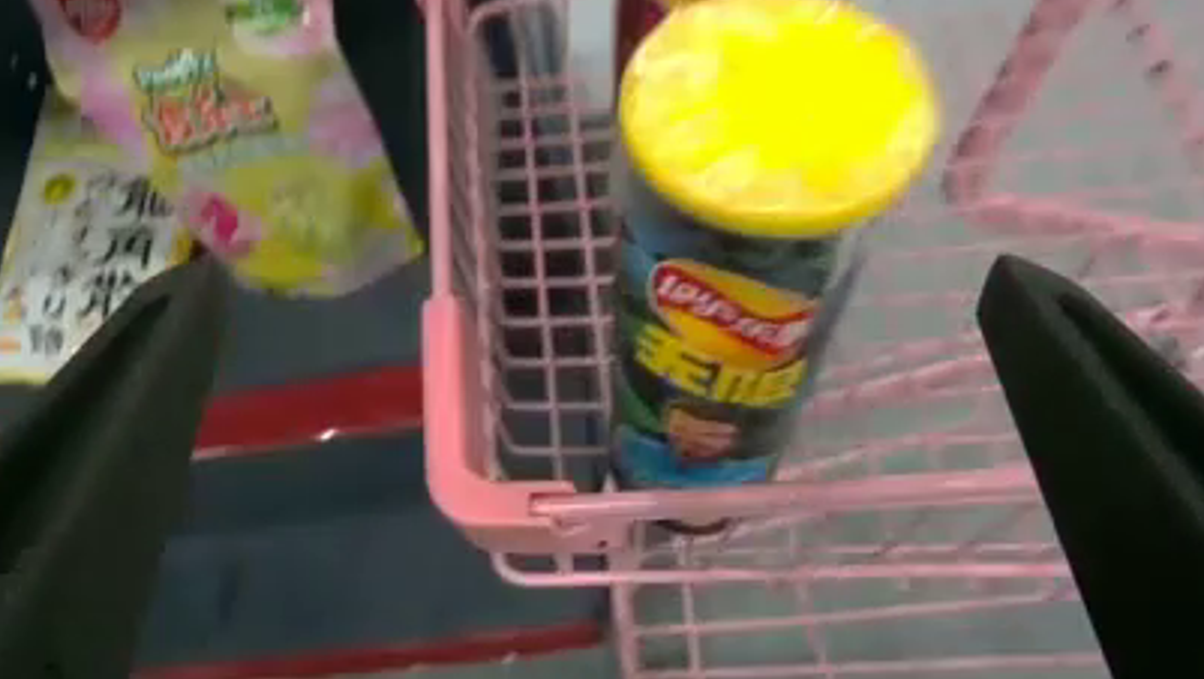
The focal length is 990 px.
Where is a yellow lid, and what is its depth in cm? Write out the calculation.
Position in the image: (776, 94)
Edge pixels: (620, 112), (935, 112)
Size in the image = 935 - 620 = 315 px
Actual size ~ 6.4 cm
Distance = focal length * actual size / size in the image = 990 * 6.4 / 315 = 20.1 cm
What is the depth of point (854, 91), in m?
0.204
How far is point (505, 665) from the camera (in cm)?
97.0
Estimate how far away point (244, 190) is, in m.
0.545
